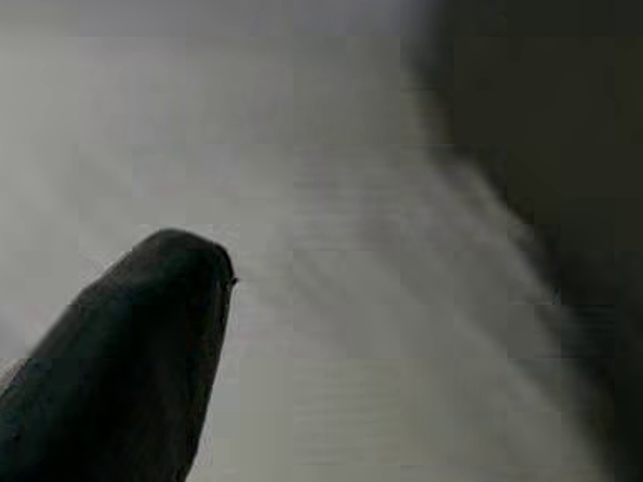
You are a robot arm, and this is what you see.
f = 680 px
Operator: Check whether the distance from the camera to point (x=71, y=422) exceeds 3cm.
Robot: yes
Operator: Is point (x=71, y=328) more remote from the camera than point (x=489, y=261)?
Robot: no
Operator: Distance of point (x=131, y=292) from the lens, in centimetres? Reply in plain English.
Robot: Maybe 7.8cm.
Operator: How far back from the lens is point (x=161, y=425), in centimetres? Reply in plain English.
Robot: Approximately 8.0cm.
Operator: Estimate the camera's range to point (x=84, y=350). In centimetres, please. Reply in plain English.
Robot: About 6.9cm.
Operator: Using depth, how far is point (x=71, y=328) from point (x=81, y=364), in centimetres? Reply in plain English.
Robot: It's about 0.6cm.
